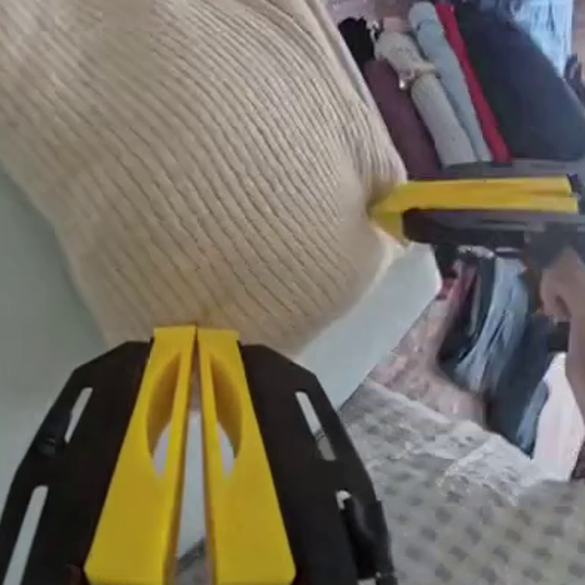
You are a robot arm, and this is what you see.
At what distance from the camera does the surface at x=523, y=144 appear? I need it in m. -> 0.505
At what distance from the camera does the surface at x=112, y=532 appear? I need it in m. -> 0.058
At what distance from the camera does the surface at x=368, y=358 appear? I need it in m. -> 0.406
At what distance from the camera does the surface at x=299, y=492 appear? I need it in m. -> 0.074
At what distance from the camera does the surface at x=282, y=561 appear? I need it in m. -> 0.060
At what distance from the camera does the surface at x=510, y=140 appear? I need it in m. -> 0.509
